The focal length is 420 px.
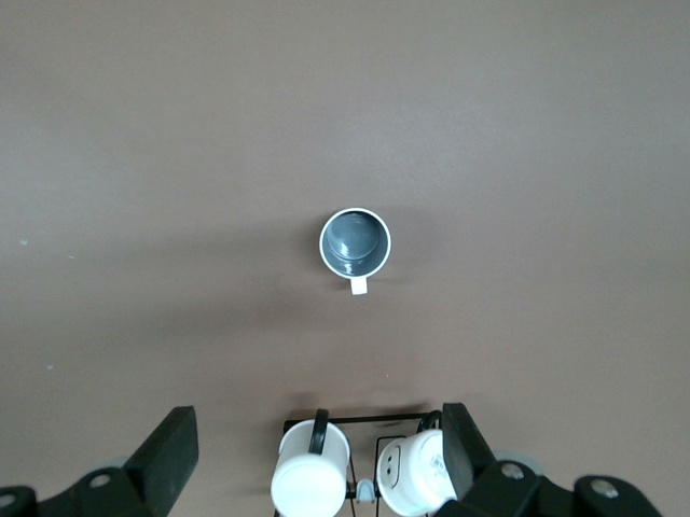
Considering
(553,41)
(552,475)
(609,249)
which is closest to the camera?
(553,41)

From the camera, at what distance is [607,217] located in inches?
22.34

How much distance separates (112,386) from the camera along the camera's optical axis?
613 mm

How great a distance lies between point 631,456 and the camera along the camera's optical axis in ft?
2.09

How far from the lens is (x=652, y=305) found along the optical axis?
591 millimetres

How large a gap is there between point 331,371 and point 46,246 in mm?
435

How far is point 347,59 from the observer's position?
1.734 feet

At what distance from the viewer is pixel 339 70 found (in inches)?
20.91

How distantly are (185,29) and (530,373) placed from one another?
2.181 feet

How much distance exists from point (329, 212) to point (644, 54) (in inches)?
17.77

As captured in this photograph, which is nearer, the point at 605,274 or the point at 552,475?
the point at 605,274

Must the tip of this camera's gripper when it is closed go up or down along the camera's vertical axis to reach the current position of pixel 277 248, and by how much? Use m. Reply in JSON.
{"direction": "up", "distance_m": 0.076}

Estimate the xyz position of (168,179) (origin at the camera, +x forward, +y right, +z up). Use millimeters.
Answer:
(557, -240, 109)

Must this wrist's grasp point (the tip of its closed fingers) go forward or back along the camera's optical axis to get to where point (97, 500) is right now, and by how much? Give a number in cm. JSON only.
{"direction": "back", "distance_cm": 6.7}

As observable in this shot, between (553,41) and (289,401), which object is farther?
(289,401)

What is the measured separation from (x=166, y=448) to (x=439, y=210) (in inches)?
19.37

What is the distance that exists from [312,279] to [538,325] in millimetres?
331

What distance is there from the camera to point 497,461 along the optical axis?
11.2 cm

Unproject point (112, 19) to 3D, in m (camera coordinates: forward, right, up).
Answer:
(0.519, -0.295, 0.302)

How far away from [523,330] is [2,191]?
2.447 ft

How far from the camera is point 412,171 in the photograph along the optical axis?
0.56 m

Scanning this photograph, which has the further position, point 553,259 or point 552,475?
point 552,475

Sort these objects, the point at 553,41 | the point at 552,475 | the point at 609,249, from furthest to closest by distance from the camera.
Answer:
the point at 552,475
the point at 609,249
the point at 553,41

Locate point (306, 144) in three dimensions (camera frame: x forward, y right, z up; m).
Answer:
(0.549, -0.054, 0.152)

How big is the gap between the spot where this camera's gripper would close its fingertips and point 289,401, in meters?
0.49

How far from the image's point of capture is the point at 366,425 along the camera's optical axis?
627mm

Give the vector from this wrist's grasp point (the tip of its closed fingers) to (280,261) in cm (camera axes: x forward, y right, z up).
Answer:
(41.5, -8.2, 5.8)
